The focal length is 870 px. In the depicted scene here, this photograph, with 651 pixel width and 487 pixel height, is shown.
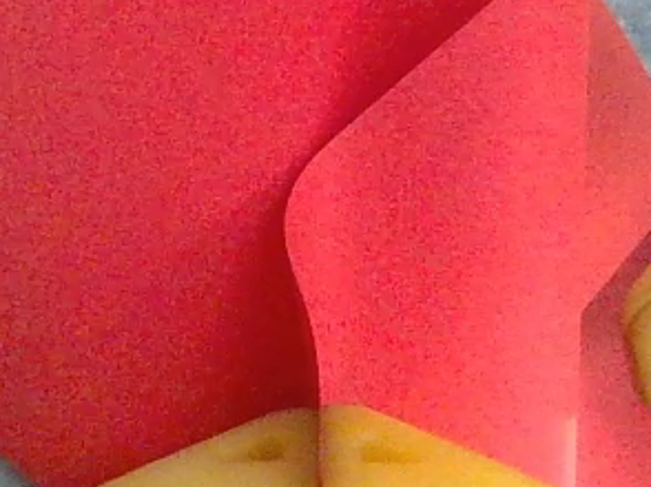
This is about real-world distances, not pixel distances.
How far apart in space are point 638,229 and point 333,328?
0.058 m

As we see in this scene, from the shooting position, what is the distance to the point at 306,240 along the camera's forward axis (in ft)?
0.315

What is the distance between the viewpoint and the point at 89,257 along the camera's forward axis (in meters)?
0.082

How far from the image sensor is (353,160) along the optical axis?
9.9 centimetres

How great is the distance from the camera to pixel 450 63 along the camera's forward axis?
0.106 m

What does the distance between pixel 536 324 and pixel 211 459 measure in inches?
1.98

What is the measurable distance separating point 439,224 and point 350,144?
0.015m

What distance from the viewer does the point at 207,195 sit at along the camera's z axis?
8.9 cm

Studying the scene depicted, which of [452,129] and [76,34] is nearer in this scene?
[76,34]

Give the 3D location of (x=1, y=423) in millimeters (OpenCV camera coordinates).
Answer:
(-29, 16, 80)

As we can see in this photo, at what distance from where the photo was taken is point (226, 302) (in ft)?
0.296

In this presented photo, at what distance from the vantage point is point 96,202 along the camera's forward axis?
0.082 metres

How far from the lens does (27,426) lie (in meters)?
0.081

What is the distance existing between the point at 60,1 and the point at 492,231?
2.29 inches

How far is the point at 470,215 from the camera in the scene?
0.107 meters

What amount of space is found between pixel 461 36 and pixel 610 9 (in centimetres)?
3.5

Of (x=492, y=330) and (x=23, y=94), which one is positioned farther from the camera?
(x=492, y=330)

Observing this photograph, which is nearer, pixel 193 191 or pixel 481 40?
pixel 193 191

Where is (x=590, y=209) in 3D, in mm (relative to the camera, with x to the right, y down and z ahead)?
(38, -5, 125)

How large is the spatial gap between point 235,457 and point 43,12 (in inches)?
1.75

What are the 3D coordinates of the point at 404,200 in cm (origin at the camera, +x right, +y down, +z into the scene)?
(0.9, -0.5, 10.2)
